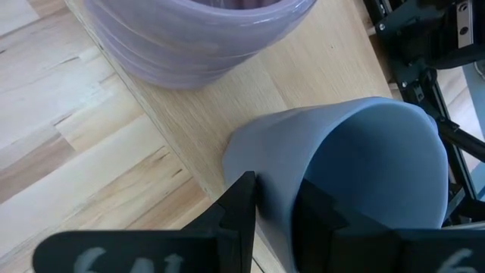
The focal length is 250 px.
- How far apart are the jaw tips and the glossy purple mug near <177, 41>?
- It measures 68 millimetres.
